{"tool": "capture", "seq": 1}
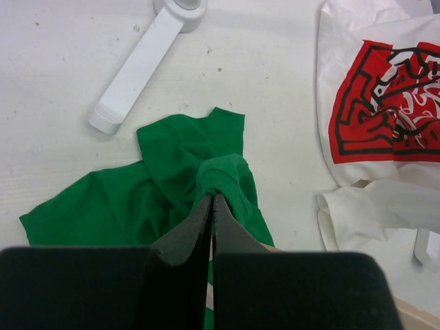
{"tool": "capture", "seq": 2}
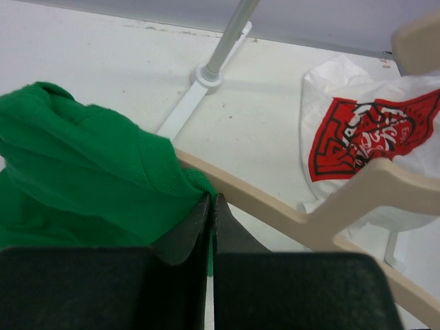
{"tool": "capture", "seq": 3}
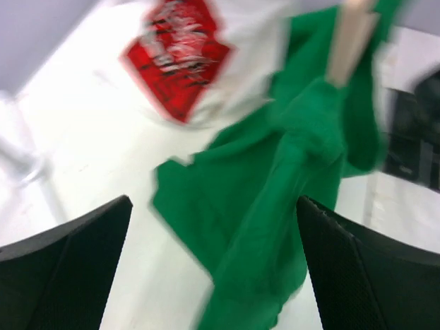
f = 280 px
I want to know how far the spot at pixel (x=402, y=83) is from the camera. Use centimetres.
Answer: 57.2cm from the camera.
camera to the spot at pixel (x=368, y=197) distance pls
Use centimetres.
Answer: Estimated at 47.3cm.
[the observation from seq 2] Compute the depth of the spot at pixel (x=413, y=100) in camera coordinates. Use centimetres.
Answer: Roughly 55.0cm from the viewpoint.
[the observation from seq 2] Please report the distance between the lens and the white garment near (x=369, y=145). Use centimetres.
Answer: I'd estimate 54.3cm.
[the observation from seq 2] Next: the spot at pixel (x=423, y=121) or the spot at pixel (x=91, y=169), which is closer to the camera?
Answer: Closer: the spot at pixel (x=91, y=169)
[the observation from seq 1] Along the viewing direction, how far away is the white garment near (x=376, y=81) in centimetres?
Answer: Its depth is about 42.3cm.
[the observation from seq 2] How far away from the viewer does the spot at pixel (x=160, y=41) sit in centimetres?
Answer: Estimated at 55.1cm.
